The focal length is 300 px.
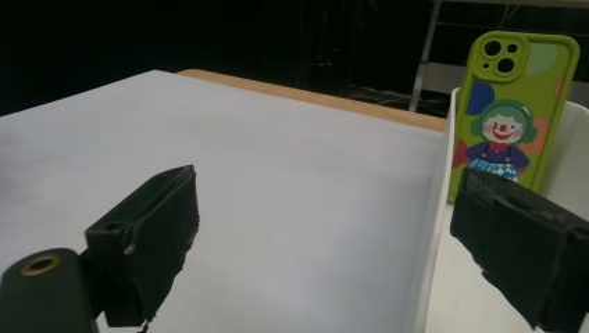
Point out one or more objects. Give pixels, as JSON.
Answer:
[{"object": "long white tray", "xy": [429, 229]}]

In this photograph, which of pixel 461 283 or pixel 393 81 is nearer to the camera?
pixel 461 283

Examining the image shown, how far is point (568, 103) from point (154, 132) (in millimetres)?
439

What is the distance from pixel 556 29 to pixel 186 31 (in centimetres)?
182.7

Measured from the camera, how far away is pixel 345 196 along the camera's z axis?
29.3 cm

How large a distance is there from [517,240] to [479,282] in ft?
0.588

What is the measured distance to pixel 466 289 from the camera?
208mm

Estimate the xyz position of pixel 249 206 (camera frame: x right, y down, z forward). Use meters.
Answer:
(-0.041, 0.037, 0.280)

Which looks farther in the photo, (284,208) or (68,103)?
(68,103)

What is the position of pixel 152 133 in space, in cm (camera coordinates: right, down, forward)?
(-18.7, -4.2, 39.8)

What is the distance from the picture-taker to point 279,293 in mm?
207

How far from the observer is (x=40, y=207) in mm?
277

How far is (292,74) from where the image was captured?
161.6 cm

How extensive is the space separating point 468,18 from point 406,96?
662mm

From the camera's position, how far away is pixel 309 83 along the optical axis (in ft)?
5.722

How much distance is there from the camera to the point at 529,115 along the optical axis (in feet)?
0.824

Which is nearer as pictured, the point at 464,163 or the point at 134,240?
the point at 134,240

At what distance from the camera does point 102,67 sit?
45.42 inches
